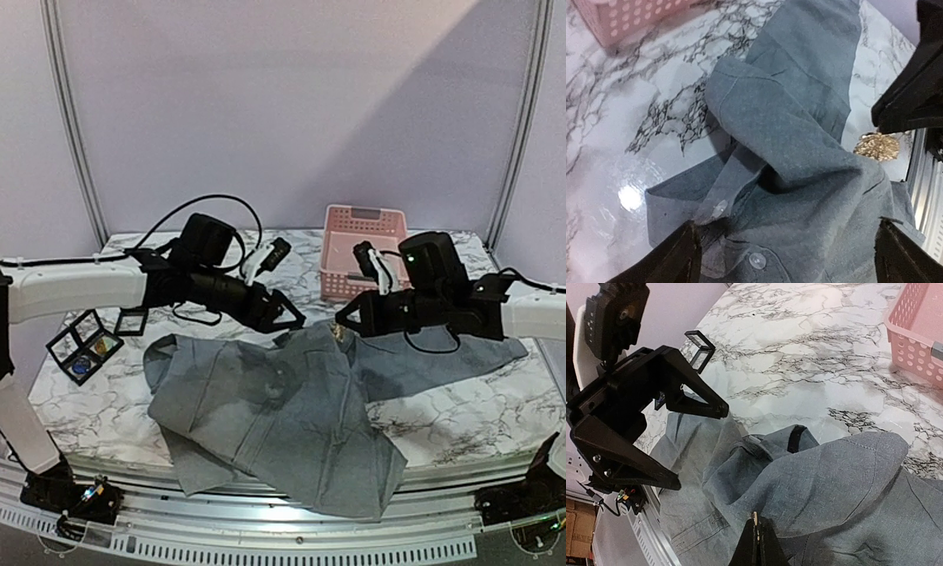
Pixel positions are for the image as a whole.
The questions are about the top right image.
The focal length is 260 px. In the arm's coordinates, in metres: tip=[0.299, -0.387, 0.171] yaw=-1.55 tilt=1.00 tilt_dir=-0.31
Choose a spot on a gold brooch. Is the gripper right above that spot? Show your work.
Gold brooch: at (877, 145)
Going straight down, the gripper lands at: (711, 229)
Error right in the image: about 0.059 m
Error up in the image: about 0.049 m
Image right, in the arm's axes = (cos(yaw), sin(yaw)) = (cos(-1.55), sin(-1.55)) = (0.021, -1.000)
Image up, in the arm's axes = (-sin(yaw), cos(yaw)) = (1.000, 0.021)
Move = error right * image right + error up * image up = 0.059 * (0.021, -1.000) + 0.049 * (1.000, 0.021) = (0.050, -0.058) m
Goal = tip + move = (0.299, -0.387) + (0.050, -0.058) = (0.349, -0.445) m
Length of the move = sqrt(0.050^2 + (-0.058)^2) = 0.077 m
Lined up (within 0.02 m)? 0.077 >= 0.02, so no
